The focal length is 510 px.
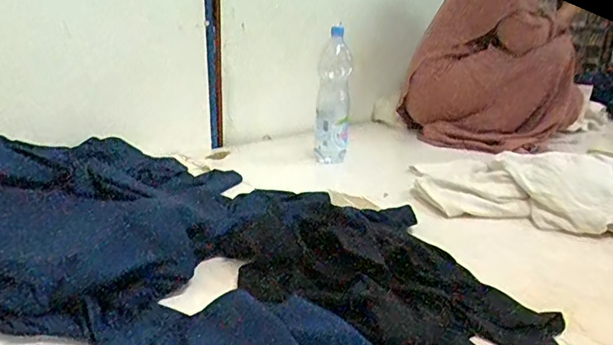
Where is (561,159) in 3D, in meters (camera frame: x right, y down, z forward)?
(0.498, -0.024, 0.999)

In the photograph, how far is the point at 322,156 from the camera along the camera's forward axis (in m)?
1.32

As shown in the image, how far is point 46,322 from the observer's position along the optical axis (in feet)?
1.94

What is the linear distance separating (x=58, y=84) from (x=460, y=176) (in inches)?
37.00

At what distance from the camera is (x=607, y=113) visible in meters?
1.69

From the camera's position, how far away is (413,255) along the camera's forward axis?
714 mm

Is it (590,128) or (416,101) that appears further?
(590,128)

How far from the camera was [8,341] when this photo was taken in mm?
581

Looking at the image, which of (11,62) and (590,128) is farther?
(590,128)

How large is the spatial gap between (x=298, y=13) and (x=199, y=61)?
27.6 cm

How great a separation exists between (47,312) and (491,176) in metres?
0.81

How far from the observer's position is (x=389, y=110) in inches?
68.17

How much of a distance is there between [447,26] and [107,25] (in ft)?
2.72

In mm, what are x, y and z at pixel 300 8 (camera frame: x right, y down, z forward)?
(-16, -405, 1266)

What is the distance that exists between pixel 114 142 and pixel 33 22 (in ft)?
1.12

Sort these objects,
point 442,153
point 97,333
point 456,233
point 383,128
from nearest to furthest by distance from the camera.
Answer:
point 97,333 < point 456,233 < point 442,153 < point 383,128

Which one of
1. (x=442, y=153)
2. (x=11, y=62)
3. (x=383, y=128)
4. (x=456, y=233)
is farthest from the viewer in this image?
(x=383, y=128)

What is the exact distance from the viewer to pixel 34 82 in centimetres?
118.0

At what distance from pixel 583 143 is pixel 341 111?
80.4 centimetres

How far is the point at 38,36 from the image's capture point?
1.17 meters

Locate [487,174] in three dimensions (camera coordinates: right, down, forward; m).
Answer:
(0.365, 0.005, 1.031)

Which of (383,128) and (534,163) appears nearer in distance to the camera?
(534,163)

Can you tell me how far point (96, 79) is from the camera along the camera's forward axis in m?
1.24
